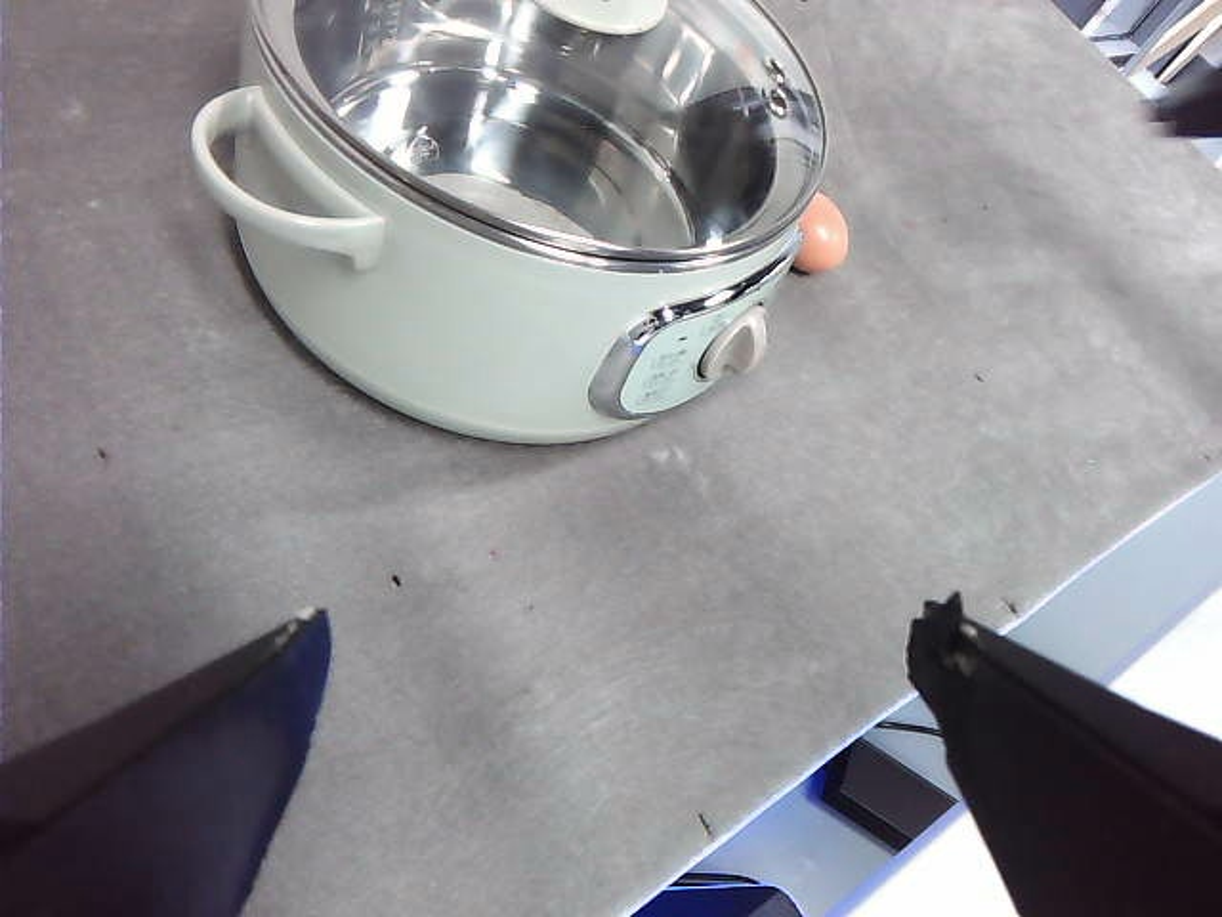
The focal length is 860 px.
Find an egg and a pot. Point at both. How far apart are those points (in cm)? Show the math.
Egg: at (825, 230), depth ~ 54.1 cm
Pot: at (447, 268), depth ~ 30.3 cm
Offset in the image plane ~ 20.2 cm
Depth offset = 54.1 - 30.3 = 23.8 cm
Distance = sqrt(offset in the image plane**2 + depth offset**2) = sqrt(20.2**2 + 23.8**2) = 31.2 cm
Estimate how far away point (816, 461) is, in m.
0.47
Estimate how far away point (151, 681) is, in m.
0.31
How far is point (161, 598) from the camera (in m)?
0.32
